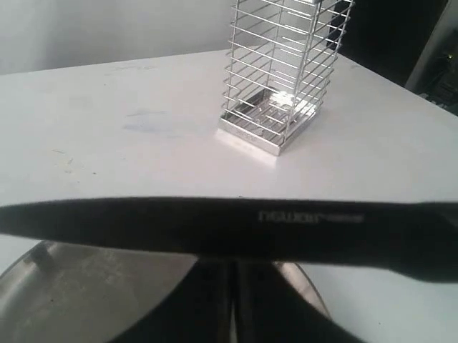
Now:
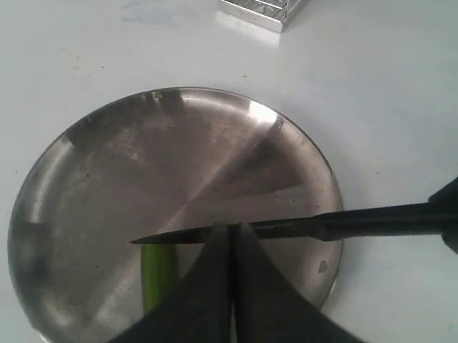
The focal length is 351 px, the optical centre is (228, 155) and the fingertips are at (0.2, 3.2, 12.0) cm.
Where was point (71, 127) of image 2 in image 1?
[36, 247]
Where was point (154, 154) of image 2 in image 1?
[135, 279]
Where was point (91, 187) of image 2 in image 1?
[55, 315]
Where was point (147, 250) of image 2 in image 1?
out of view
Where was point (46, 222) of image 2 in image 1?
out of view
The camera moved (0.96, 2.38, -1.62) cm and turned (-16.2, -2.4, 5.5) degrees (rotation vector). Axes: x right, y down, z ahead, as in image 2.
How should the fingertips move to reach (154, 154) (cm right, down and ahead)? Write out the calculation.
In image 1: (135, 279)
Lens distortion: small
Corrected for the turn = (135, 279) rotated by (16.2, 2.4, -5.5) degrees = (162, 181)
Shift in y = 181 - 154 = 27 px
Pixels from centre = 181 - 155 = 26 px
Depth = (focal length × move down - pixels from centre × move ahead) / shift = (351 × 2.38 - 26 × (-1.62)) / 27 = (835.38 - (-42.12)) / 27 = 877.5 / 27 = 32.5 cm
Right of the camera = (x - centre x) × depth / focal length = (154 - 228) × 32.5 / 351 = -6.9 cm
Down from the camera = (y - centre y) × depth / focal length = (154 - 155) × 32.5 / 351 = -0.1 cm
Offset = (right, down, depth) - fingertips = (-6.9, -0.1, 32.5) - (0.2, 3.2, 12.0) = (-7.1, -3.3, 20.5) cm
Is that point where the fingertips would close? no
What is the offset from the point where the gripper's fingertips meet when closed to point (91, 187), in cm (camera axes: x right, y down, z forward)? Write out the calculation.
In image 1: (55, 315)
Lens distortion: small
Corrected for the turn = (55, 315) rotated by (16.2, 2.4, -5.5) degrees = (97, 218)
Shift in y = 218 - 187 = 31 px
Pixels from centre = 218 - 155 = 63 px
Depth = (focal length × move down - pixels from centre × move ahead) / shift = (351 × 2.38 - 63 × (-1.62)) / 31 = (835.38 - (-102.06)) / 31 = 937.44 / 31 = 30.2 cm
Right of the camera ≈ -11.6 cm
Down from the camera ≈ 2.7 cm
Offset = (right, down, depth) - fingertips = (-11.6, 2.7, 30.2) - (0.2, 3.2, 12.0) = (-11.8, -0.5, 18.2) cm
Is that point where the fingertips would close? no
